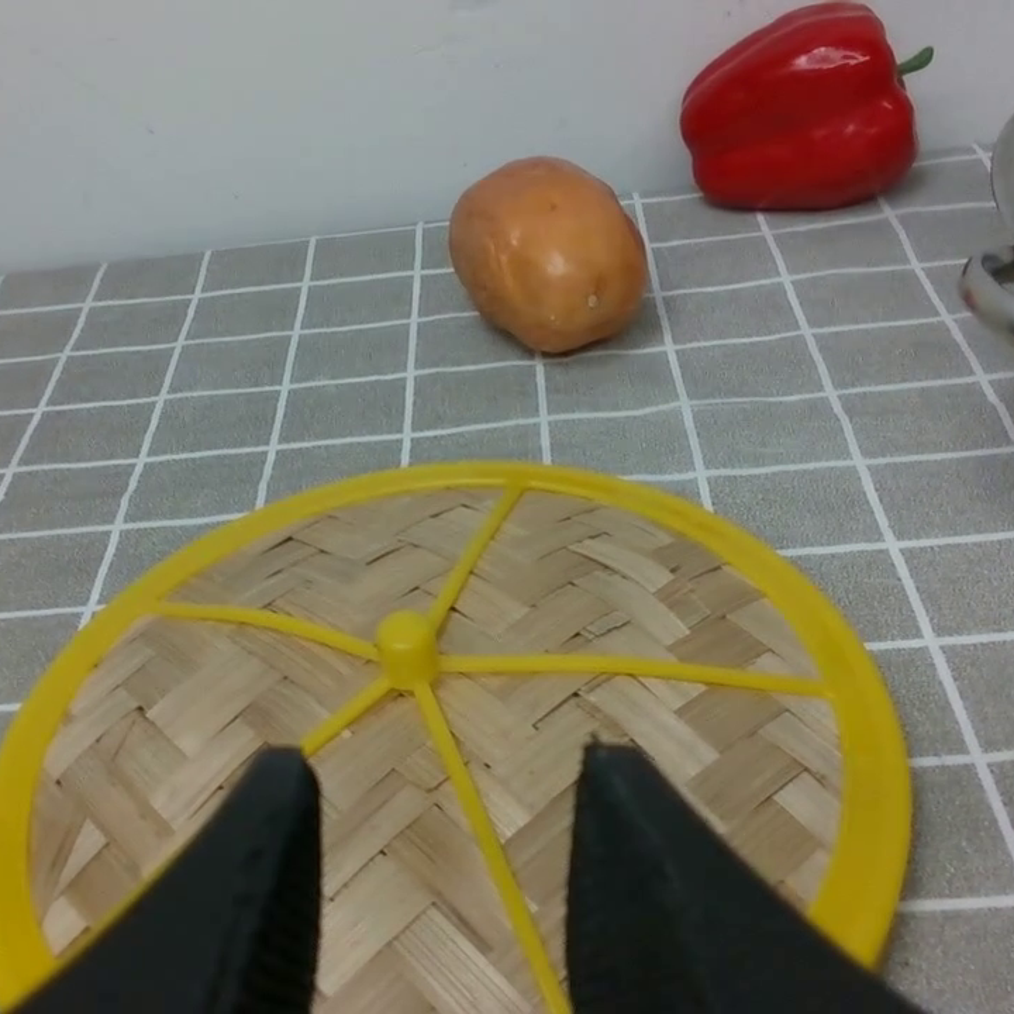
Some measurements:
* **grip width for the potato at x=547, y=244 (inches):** 2.4
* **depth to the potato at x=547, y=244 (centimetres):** 42.5
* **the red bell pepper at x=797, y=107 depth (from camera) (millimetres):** 481
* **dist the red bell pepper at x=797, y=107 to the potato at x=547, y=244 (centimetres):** 13.1
